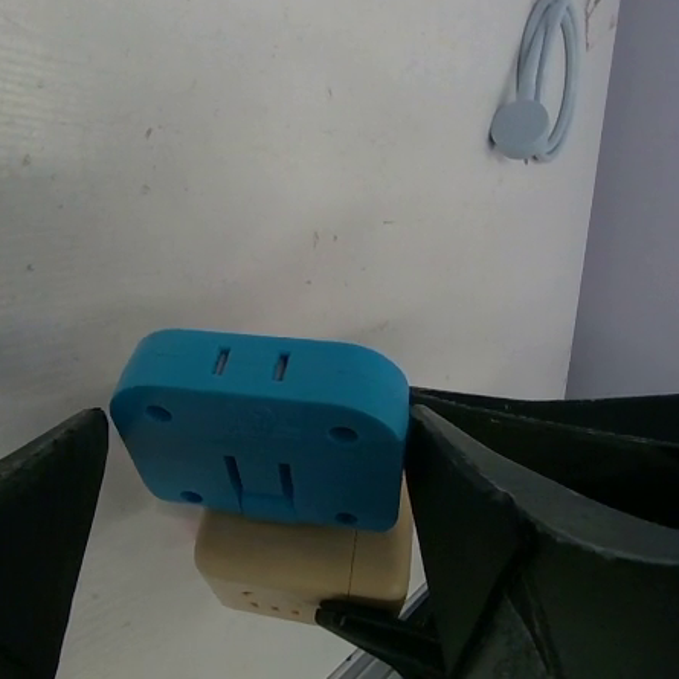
(1) how far is the blue plug near (260,427) off the gripper centerline, left or right?
Solution: Right: 0.1 inches.
